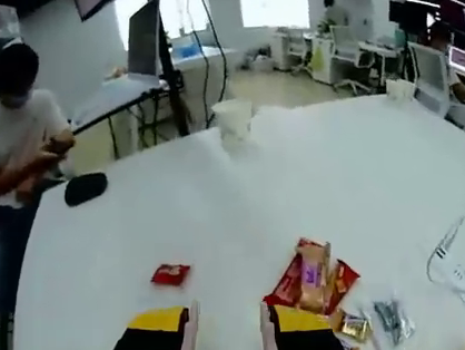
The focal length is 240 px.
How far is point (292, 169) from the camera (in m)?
0.381
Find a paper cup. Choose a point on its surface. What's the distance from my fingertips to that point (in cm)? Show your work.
Where the fingertips would meet: pixel (249, 294), depth ~ 12.8 cm
Paper cup: pixel (234, 114), depth ~ 39.7 cm
Forward = object depth - fingertip depth = 39.7 - 12.8 = 26.9 cm
Right of the fingertips ~ -0.3 cm
Down from the fingertips ~ -20.3 cm
Total distance = sqrt(forward**2 + right**2 + down**2) = sqrt(26.9**2 + (-0.3)**2 + (-20.3)**2) = 33.7 cm
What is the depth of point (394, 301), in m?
0.186
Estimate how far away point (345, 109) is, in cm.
55.9
